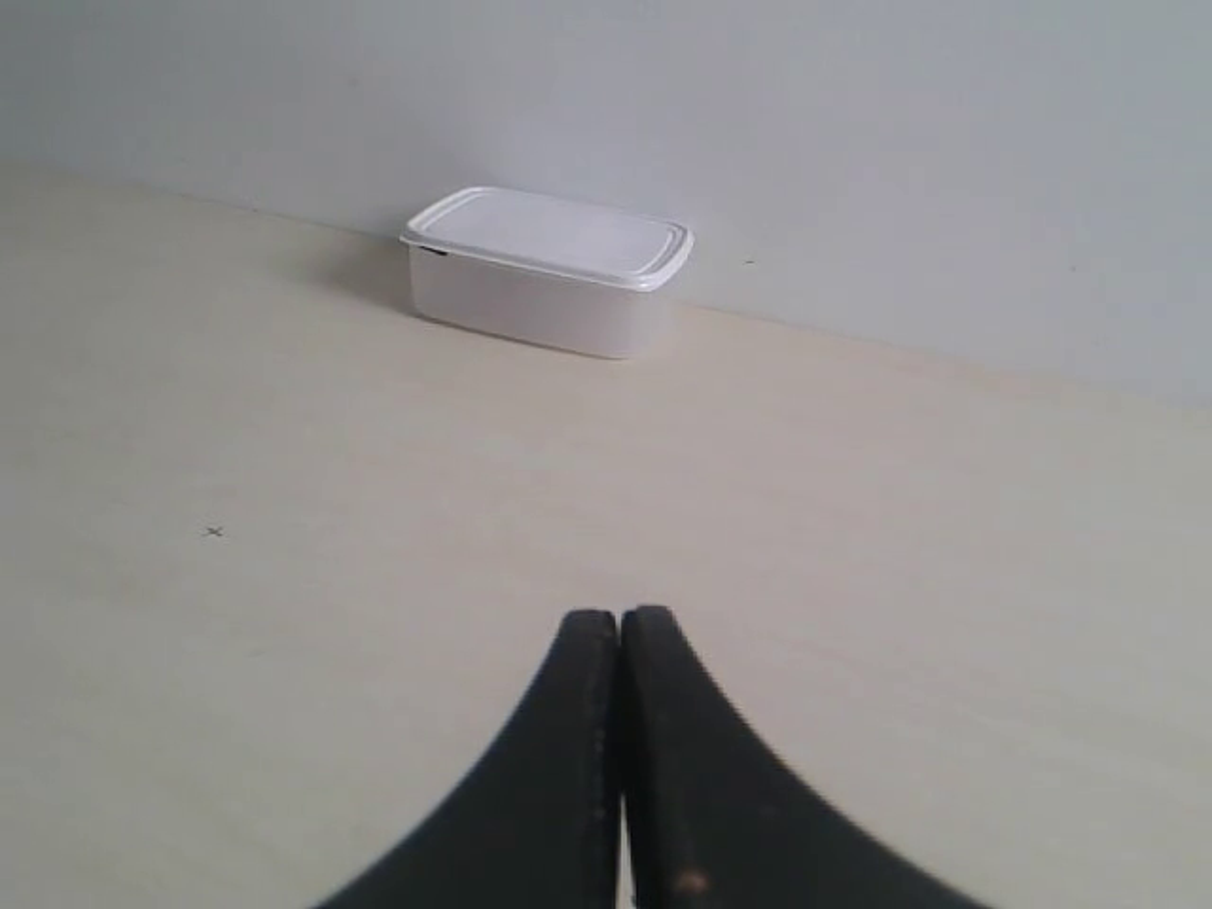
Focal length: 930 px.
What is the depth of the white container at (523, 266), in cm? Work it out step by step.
Real size ≈ 17.4 cm
Edges: (408, 243), (659, 293)
Size in pixels = √((659 − 408)² + (293 − 243)²) = 256 px
Depth = focal length × real size / size in pixels = 930 × 17.4 / 256 = 63.2 cm
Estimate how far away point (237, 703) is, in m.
0.353
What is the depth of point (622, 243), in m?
0.645
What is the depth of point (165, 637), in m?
0.379
